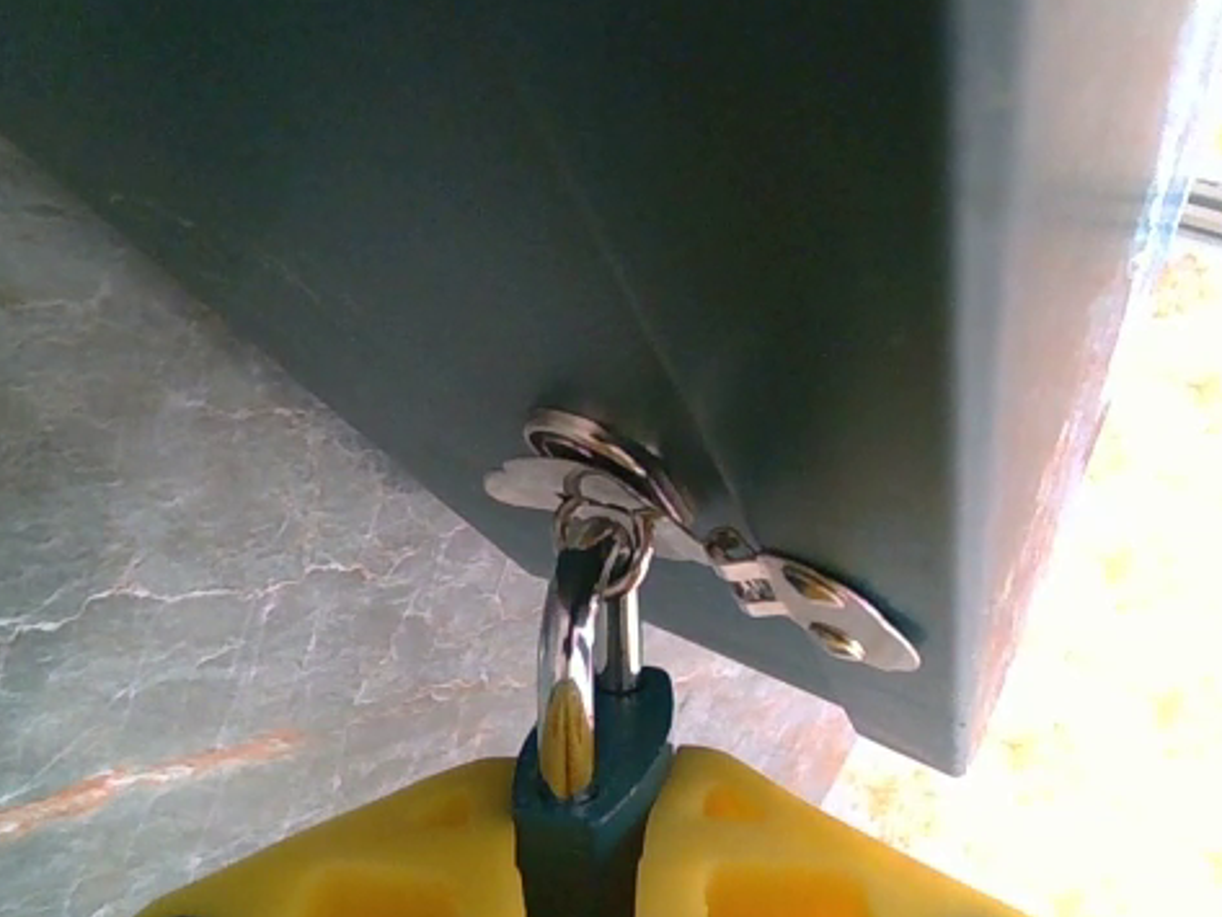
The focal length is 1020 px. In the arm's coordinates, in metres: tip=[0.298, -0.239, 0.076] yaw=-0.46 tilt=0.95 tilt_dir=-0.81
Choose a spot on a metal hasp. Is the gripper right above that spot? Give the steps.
Metal hasp: at (786, 587)
Going straight down, the gripper lands at: (157, 511)
Offset right in the image: about 0.015 m
Offset up in the image: about 0.025 m, ignoring height (the point only appears below the landing spot because of the viewpoint)
Image right, in the arm's axes = (cos(yaw), sin(yaw)) = (cos(-0.46), sin(-0.46)) = (0.896, -0.444)
Image up, in the arm's axes = (-sin(yaw), cos(yaw)) = (0.444, 0.896)
Move = offset right * image right + offset up * image up = 0.015 * (0.896, -0.444) + 0.025 * (0.444, 0.896) = (0.025, 0.016) m
Target = tip + move = (0.298, -0.239) + (0.025, 0.016) = (0.323, -0.223) m
Distance to move = sqrt(0.025^2 + 0.016^2) = 0.030 m
Lined up (within 0.02 m)? 0.030 >= 0.02, so no
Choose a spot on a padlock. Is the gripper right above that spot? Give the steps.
Padlock: at (626, 724)
Going straight down, the gripper lands at: (157, 511)
Offset right in the image: about 0.003 m
Offset up in the image: about 0.015 m, ignoring height (the point only appears below the landing spot because of the viewpoint)
Image right, in the arm's axes = (cos(yaw), sin(yaw)) = (cos(-0.46), sin(-0.46)) = (0.896, -0.444)
Image up, in the arm's axes = (-sin(yaw), cos(yaw)) = (0.444, 0.896)
Move = offset right * image right + offset up * image up = 0.003 * (0.896, -0.444) + 0.015 * (0.444, 0.896) = (0.009, 0.012) m
Target = tip + move = (0.298, -0.239) + (0.009, 0.012) = (0.307, -0.227) m
Distance to move = sqrt(0.009^2 + 0.012^2) = 0.015 m
Lined up (within 0.02 m)? 0.015 < 0.02, so yes
